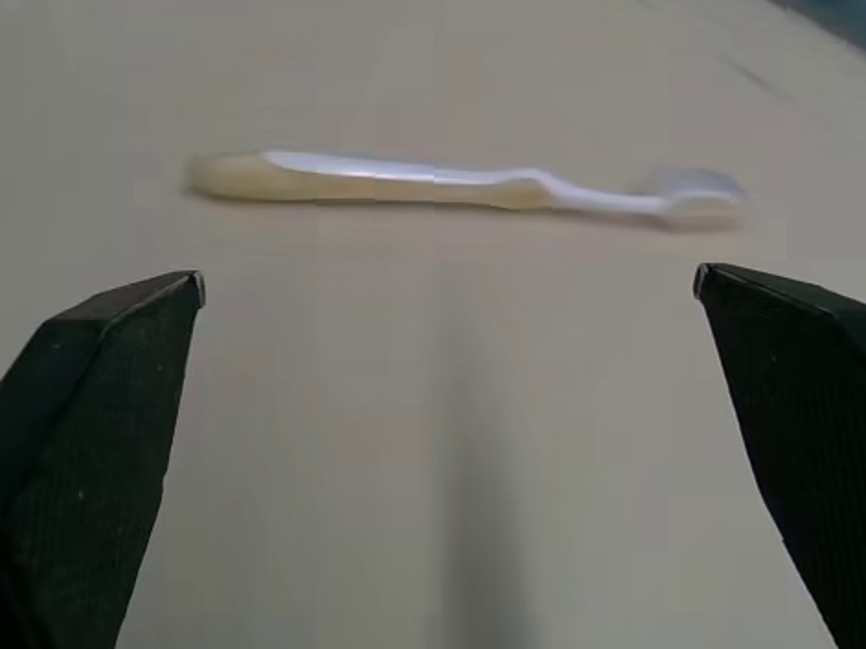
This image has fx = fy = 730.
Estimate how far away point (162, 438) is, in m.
0.09
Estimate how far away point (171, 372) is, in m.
0.09
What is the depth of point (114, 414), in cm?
7.2
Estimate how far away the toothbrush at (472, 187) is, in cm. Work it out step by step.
Real size ≈ 18.7 cm
Edges: (188, 172), (745, 202)
Size in the image = √((745 - 188)² + (202 - 172)²) = 558 px
Distance = focal length · real size / size in the image = 730 · 18.7 / 558 = 24.5 cm
